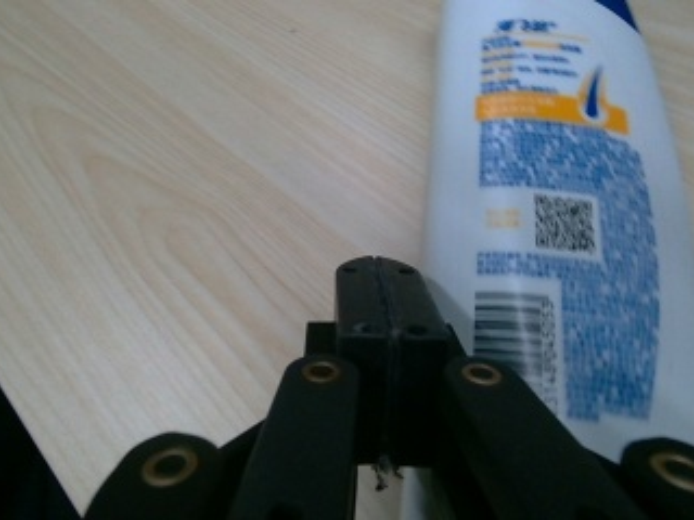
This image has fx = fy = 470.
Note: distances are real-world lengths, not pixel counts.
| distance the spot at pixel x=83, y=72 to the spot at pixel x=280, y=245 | 5 inches. |
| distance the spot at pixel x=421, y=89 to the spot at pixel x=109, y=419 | 6 inches. |
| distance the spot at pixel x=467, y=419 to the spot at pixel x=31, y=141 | 8 inches. |
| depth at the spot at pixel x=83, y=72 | 8 inches. |
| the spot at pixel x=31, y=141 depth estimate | 7 inches. |
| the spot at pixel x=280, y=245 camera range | 6 inches. |
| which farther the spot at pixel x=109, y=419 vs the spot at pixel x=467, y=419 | The spot at pixel x=109, y=419. |
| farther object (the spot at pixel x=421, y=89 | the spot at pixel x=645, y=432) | The spot at pixel x=421, y=89. |
